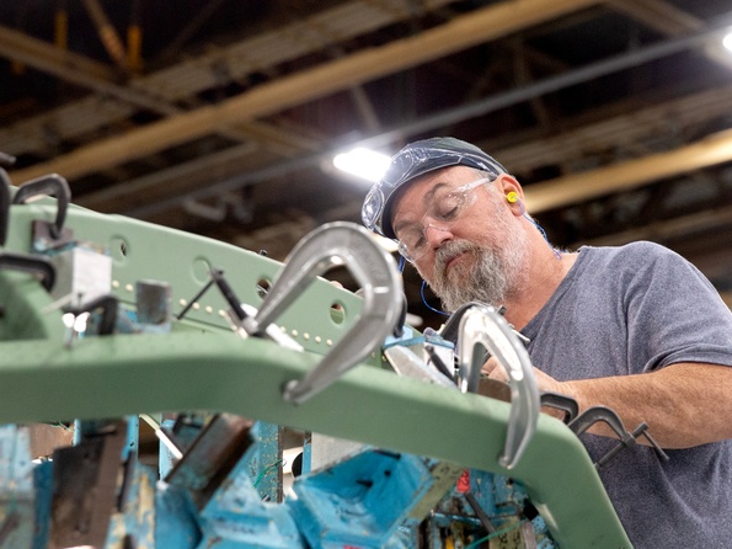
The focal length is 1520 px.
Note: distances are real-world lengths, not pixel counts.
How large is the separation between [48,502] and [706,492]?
1072 millimetres

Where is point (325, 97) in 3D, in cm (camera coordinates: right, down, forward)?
(-24, -107, 918)

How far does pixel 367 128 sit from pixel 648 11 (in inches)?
69.9

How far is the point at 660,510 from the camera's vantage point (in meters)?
2.22

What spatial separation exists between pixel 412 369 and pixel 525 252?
3.57 feet

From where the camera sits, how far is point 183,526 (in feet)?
5.45

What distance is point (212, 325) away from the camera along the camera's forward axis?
6.63ft

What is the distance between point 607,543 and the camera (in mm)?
2006

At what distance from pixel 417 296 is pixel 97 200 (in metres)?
2.18

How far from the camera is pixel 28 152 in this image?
9389 millimetres

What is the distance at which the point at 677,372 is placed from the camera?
2.16 meters

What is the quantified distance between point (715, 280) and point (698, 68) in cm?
282

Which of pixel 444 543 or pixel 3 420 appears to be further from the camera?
pixel 444 543

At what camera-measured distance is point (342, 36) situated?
7.95 metres

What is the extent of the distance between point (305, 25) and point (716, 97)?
7.72ft

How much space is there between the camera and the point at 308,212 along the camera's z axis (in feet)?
33.4

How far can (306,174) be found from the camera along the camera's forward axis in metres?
10.1

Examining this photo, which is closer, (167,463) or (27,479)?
(27,479)

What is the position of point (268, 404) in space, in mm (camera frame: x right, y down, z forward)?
(-94, 126, 1481)

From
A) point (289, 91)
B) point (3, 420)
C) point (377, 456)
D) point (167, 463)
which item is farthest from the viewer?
point (289, 91)

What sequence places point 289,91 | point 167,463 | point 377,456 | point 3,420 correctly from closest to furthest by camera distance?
point 3,420 → point 377,456 → point 167,463 → point 289,91

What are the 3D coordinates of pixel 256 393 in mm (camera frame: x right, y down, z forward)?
(-105, 114, 1463)

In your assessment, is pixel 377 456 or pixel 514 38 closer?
pixel 377 456
